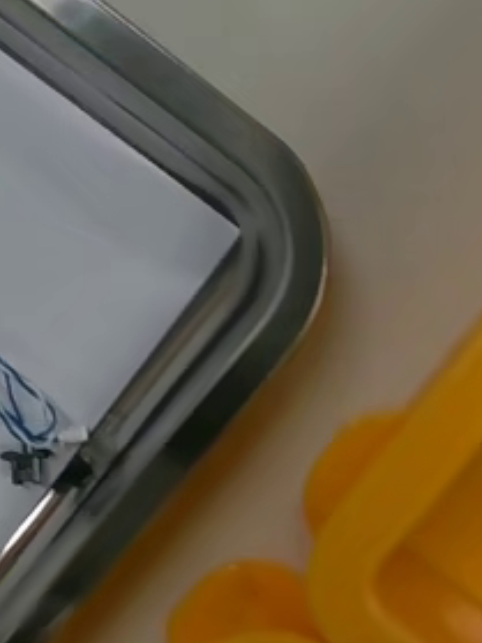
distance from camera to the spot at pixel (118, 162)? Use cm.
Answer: 26.0 cm.
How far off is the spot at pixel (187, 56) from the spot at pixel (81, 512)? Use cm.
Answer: 13.3 cm.
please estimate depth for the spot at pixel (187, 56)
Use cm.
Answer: 25.9 cm.
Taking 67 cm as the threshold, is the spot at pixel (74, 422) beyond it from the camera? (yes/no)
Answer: No.
